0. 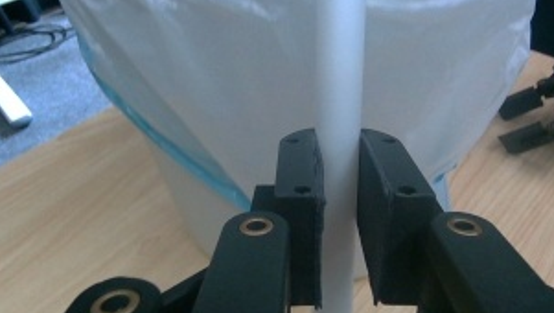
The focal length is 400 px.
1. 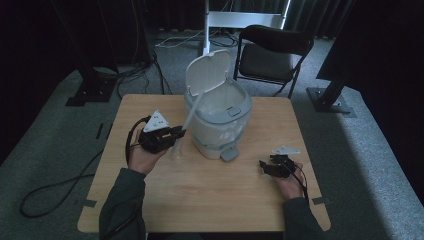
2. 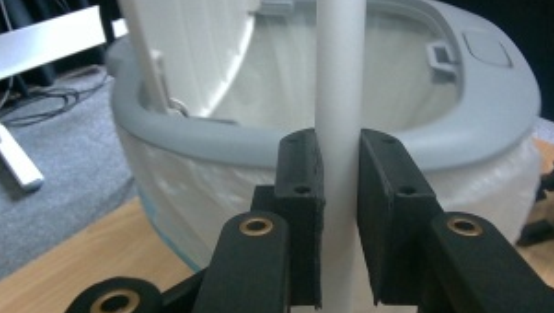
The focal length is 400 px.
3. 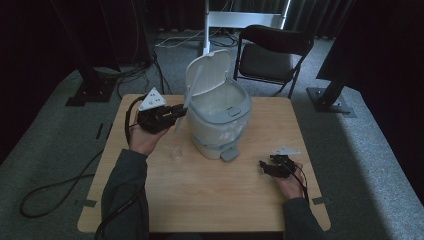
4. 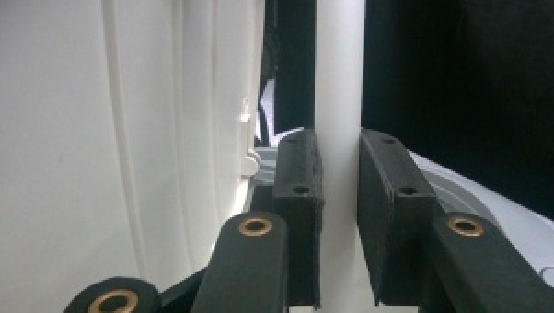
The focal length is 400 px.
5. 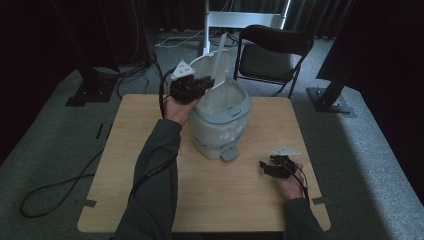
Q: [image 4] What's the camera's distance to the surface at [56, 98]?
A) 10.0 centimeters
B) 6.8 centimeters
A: B
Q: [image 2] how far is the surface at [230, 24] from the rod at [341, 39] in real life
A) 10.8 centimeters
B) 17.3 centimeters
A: B
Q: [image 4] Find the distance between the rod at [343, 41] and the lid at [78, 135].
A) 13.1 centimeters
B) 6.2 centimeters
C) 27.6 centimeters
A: B
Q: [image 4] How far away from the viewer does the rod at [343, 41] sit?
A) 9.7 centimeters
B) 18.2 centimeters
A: A
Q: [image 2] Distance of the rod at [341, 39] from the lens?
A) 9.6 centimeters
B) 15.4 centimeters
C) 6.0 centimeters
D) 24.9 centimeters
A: A
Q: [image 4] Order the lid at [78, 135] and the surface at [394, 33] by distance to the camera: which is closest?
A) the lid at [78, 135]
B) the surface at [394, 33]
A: A
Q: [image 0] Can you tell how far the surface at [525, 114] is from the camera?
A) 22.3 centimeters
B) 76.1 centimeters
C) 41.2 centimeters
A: C
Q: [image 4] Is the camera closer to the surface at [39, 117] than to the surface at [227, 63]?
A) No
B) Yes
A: B
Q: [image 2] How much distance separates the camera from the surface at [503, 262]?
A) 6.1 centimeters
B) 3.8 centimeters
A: A
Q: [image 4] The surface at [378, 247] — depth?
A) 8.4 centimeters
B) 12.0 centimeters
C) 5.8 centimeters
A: A
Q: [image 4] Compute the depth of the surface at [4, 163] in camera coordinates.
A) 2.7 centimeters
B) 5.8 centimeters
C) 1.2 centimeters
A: B
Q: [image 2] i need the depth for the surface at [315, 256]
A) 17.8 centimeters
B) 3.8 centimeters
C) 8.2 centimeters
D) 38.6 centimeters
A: C
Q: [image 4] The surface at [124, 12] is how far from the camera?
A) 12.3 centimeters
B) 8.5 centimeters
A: B
